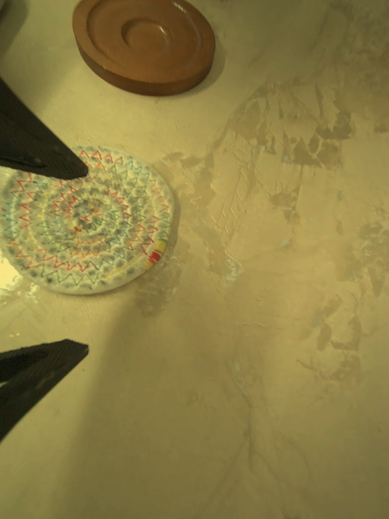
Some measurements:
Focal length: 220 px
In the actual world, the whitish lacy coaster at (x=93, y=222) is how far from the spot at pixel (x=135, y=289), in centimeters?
5.2 centimeters
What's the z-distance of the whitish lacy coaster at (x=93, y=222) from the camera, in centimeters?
14.6 centimeters
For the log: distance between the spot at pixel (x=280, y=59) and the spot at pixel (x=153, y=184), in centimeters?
18.6 centimeters
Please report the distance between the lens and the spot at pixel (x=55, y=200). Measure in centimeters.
14.6 centimeters
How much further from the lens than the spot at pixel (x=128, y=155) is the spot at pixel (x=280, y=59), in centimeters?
5.5 centimeters
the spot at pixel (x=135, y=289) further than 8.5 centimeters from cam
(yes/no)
Yes
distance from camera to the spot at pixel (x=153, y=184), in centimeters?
15.9 centimeters
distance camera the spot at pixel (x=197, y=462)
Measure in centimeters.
13.0 centimeters
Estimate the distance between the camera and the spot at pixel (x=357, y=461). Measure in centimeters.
14.3 centimeters
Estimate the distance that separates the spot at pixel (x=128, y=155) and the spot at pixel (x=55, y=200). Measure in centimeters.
5.7 centimeters
